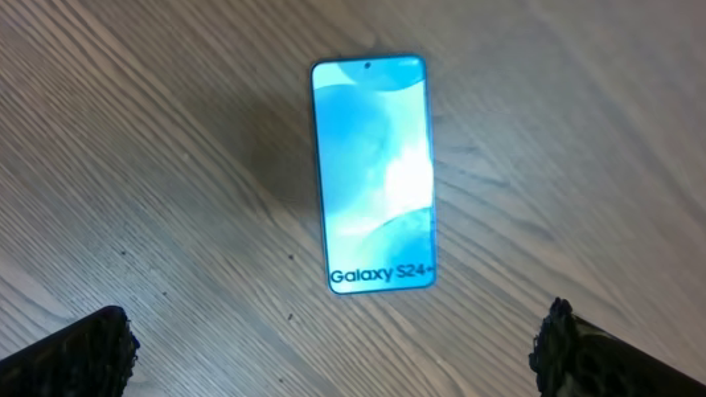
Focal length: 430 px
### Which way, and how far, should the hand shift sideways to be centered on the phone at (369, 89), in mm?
Right by 17 millimetres.

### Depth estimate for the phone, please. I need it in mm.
277 millimetres.

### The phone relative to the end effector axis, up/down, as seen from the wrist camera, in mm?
Up by 3 millimetres.

